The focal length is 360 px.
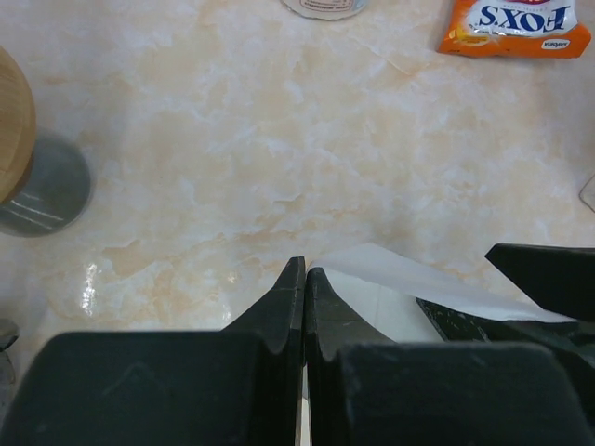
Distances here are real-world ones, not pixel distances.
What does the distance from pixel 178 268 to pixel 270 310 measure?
0.240 meters

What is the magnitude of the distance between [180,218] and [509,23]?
351 millimetres

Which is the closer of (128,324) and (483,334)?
(483,334)

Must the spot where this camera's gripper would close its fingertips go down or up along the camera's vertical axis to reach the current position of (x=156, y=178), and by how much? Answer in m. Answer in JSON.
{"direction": "up", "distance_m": 0.058}

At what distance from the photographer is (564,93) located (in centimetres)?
38.9

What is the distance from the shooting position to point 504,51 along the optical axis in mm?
356

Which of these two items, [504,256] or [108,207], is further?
[108,207]

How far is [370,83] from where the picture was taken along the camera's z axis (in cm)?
35.7

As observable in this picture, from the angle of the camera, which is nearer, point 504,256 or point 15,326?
point 504,256

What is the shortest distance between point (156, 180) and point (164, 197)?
0.053 ft

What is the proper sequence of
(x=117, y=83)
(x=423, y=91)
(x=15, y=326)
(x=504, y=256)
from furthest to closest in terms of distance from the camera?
1. (x=423, y=91)
2. (x=117, y=83)
3. (x=15, y=326)
4. (x=504, y=256)

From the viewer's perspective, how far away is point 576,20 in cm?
32.5

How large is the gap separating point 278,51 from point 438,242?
23.9 cm

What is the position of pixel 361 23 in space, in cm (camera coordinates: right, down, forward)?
(5.9, -20.2, 36.3)

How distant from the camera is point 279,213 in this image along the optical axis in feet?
1.079

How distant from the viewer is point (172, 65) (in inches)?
13.00

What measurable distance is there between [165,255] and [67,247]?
80mm

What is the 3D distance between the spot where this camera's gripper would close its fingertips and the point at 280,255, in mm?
177

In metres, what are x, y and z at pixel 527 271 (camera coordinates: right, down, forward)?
(0.132, 0.028, 0.211)

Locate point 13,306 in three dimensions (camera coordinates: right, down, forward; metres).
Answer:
(-0.232, 0.066, 0.288)

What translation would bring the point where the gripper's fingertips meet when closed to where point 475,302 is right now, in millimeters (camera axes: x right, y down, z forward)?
(76, 16, 11)

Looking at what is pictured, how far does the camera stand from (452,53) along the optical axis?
37.0 cm

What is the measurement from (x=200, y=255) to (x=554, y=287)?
0.256 m

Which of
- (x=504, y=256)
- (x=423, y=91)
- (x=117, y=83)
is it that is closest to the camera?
(x=504, y=256)

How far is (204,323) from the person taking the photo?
0.308 m

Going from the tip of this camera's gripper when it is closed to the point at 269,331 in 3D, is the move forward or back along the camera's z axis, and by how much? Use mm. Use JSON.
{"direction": "back", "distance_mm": 71}

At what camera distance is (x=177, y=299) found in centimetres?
30.7
